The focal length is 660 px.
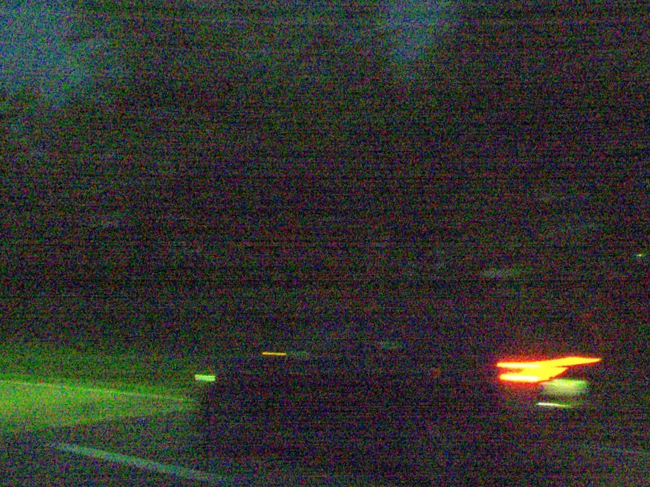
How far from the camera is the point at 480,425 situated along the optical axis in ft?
17.6

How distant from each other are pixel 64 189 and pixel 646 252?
2436cm

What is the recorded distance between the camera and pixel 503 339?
552cm

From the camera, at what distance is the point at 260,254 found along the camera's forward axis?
18887 mm

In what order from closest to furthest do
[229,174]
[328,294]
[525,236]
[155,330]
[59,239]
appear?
[525,236]
[328,294]
[229,174]
[155,330]
[59,239]

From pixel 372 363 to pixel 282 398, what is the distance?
42.8 inches

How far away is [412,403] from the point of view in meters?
5.80

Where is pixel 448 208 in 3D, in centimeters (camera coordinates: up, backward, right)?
(79, -1515, 287)

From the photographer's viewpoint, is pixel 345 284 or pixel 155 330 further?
pixel 155 330

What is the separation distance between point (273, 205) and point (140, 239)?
297 inches

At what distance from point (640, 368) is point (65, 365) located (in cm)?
1729

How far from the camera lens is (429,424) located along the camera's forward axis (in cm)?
567

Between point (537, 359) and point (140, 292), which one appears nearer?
point (537, 359)

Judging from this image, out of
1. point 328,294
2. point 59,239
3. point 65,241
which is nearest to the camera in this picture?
point 328,294

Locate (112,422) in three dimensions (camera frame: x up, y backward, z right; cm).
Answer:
(-266, -1041, -323)

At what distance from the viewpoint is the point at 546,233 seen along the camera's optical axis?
1538cm

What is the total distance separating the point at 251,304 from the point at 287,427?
12.2 m

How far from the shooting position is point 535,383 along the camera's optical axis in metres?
5.09

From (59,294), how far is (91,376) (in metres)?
6.74

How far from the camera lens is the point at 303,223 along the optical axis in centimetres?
1797

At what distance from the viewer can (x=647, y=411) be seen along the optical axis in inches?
369

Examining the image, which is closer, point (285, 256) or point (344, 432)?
point (344, 432)

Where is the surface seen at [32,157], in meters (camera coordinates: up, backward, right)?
(3.41, -30.63, -12.35)
